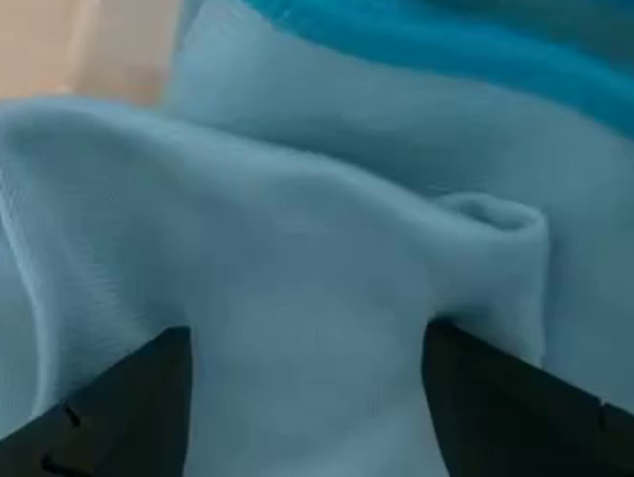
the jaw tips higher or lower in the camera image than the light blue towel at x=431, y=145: Lower.
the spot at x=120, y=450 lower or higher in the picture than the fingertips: Lower.
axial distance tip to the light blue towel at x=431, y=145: 1 cm.
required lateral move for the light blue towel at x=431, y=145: Right.
